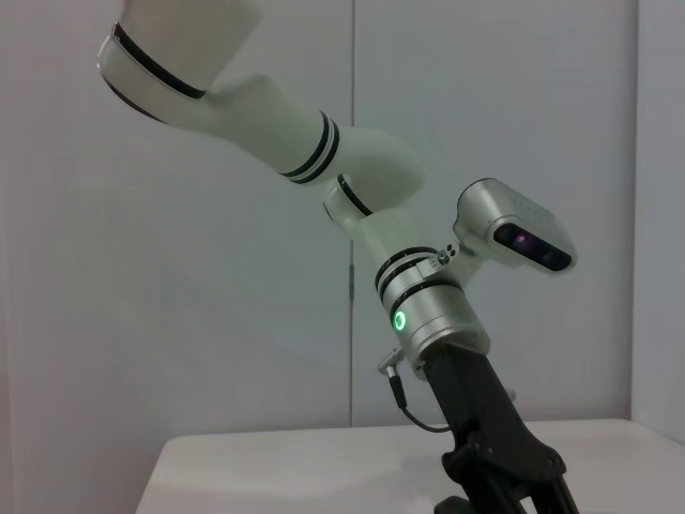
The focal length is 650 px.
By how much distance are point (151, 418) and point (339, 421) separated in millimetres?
213

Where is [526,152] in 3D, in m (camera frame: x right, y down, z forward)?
(0.208, -0.125, 0.769)

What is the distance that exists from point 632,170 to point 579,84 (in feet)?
0.42

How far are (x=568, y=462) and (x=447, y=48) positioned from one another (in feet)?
1.54

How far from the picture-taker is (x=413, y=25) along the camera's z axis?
72.3 centimetres

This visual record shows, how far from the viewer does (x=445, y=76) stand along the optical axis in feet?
2.42

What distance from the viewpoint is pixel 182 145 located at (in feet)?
2.28

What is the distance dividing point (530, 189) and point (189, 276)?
0.41m

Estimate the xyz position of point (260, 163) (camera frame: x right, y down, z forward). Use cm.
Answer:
(-9.8, -10.4, 70.9)

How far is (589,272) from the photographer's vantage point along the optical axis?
80.6 centimetres

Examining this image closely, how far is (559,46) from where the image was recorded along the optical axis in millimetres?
759

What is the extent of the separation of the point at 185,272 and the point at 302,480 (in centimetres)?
25.3

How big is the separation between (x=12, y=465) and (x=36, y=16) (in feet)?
1.54

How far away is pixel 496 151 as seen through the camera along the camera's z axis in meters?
0.76

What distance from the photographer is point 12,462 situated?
705 mm

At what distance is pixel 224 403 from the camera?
73.9cm

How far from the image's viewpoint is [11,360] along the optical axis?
2.269 feet

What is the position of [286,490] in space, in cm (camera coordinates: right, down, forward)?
(-6.0, 21.8, 61.1)
